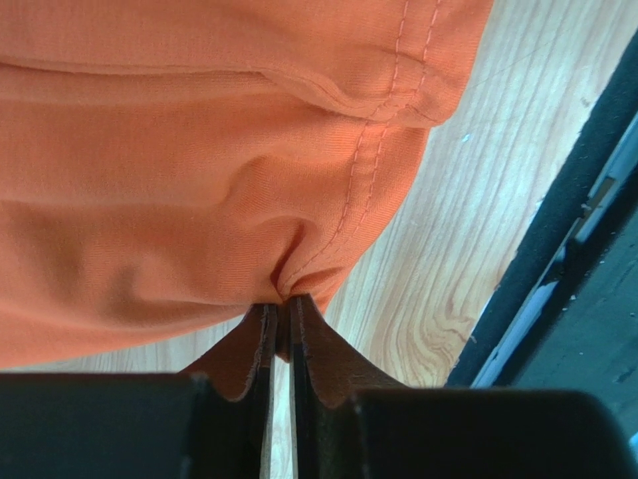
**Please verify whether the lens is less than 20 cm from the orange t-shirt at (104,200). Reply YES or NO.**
YES

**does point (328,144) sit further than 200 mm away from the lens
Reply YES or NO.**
NO

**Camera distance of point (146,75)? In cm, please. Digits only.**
9.7

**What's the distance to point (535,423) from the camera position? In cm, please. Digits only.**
3.2

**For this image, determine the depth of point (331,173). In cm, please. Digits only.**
12.0

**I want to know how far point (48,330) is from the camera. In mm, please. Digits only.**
135

